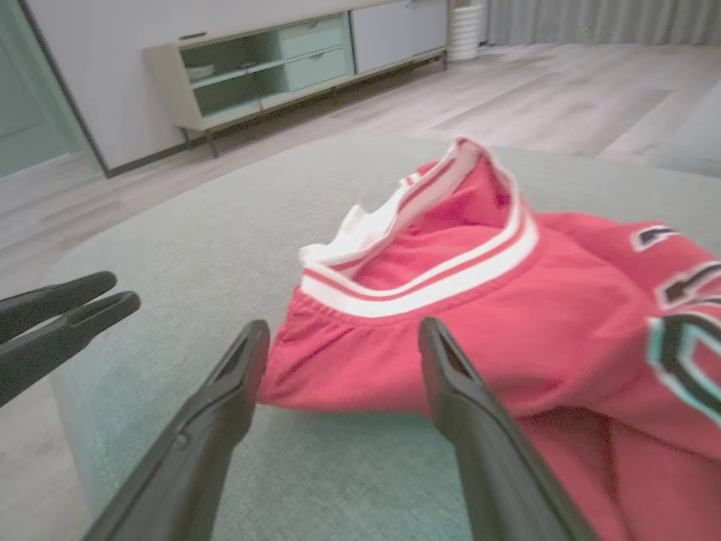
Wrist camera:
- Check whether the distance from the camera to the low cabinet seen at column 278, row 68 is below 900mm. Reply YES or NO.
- NO
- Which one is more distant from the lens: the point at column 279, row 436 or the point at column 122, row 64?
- The point at column 122, row 64
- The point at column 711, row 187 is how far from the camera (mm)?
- 288mm
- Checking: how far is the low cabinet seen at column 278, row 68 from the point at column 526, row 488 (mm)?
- 2286mm
